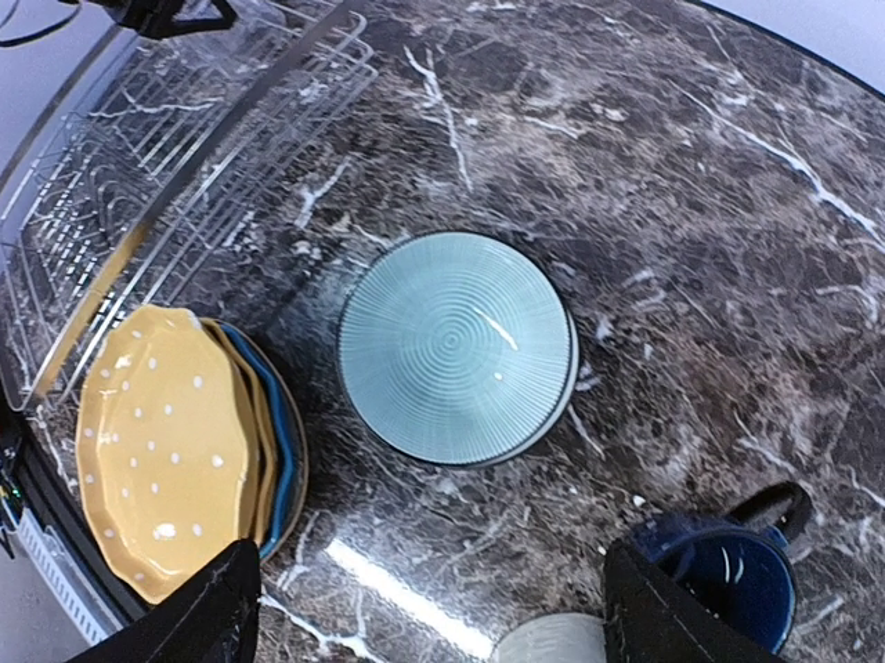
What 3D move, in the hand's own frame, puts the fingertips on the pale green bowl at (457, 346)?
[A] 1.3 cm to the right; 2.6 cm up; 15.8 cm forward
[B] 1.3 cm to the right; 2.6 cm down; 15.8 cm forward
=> [B] 1.3 cm to the right; 2.6 cm down; 15.8 cm forward
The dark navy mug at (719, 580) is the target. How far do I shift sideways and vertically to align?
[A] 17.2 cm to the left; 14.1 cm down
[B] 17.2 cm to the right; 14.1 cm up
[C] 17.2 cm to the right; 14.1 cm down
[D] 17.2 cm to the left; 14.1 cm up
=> [C] 17.2 cm to the right; 14.1 cm down
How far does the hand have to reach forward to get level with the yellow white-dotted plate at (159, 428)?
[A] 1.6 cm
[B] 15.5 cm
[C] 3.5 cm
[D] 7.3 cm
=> [B] 15.5 cm
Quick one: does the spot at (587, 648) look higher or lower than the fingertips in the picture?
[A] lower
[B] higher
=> [A] lower
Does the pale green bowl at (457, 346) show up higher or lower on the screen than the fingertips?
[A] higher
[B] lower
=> [A] higher
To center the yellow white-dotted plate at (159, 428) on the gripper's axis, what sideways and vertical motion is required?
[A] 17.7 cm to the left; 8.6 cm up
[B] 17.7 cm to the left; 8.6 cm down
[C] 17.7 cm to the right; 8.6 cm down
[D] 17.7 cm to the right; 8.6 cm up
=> [B] 17.7 cm to the left; 8.6 cm down
